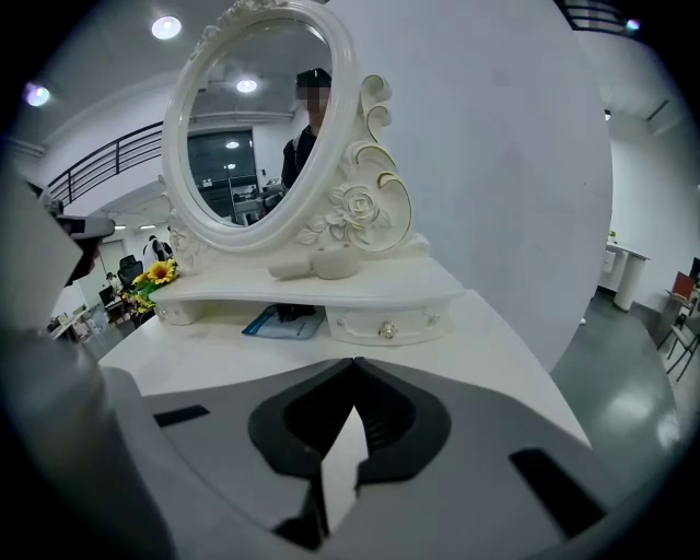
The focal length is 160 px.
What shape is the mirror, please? Oval
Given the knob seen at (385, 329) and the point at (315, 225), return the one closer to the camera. The knob seen at (385, 329).
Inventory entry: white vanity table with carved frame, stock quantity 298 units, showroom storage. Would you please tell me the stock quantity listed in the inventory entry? The listed stock quantity is 298 units.
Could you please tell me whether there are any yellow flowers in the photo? Yes, there are yellow flowers on the left side.
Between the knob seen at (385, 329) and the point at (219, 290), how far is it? 29.8 cm.
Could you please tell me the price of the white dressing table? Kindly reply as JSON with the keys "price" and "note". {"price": null, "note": "The price can't be told from the photo."}
